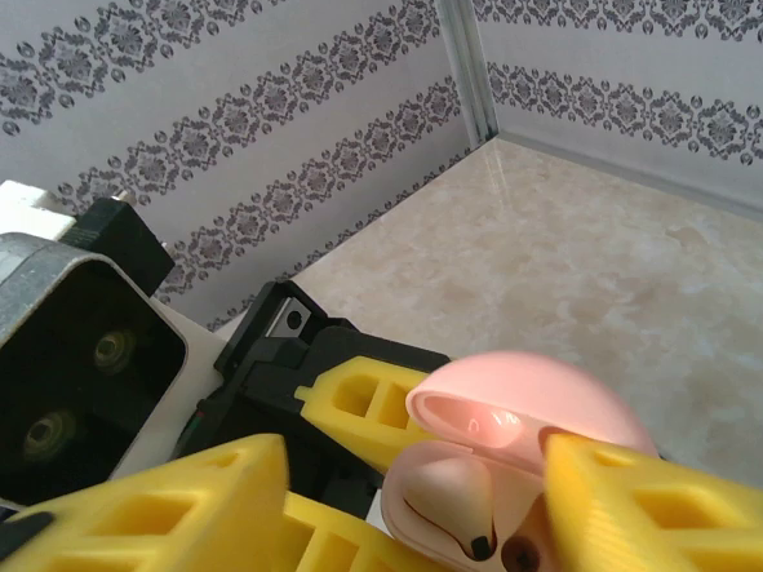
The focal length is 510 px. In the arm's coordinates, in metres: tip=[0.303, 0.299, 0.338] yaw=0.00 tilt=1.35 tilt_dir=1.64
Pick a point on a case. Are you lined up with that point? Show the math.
Case: pixel (542, 389)
Spot straight below the gripper: (427, 477)
Offset right in the picture ≈ 0.025 m
Offset up in the picture ≈ 0.007 m
Picture right, in the arm's axes = (cos(yaw), sin(yaw)) = (cos(0.00), sin(0.00)) = (1.000, 0.000)
Picture up, in the arm's axes = (-sin(yaw), cos(yaw)) = (0.000, 1.000)
Move = offset right · picture right + offset up · picture up = 0.025 · (1.000, 0.000) + 0.007 · (0.000, 1.000) = (0.025, 0.007) m
New position = tip + move = (0.303, 0.299) + (0.025, 0.007) = (0.328, 0.306) m
Length of the move = √(0.025² + 0.007²) = 0.026 m
Lined up (within 0.02 m)? 0.026 ≥ 0.02, so no
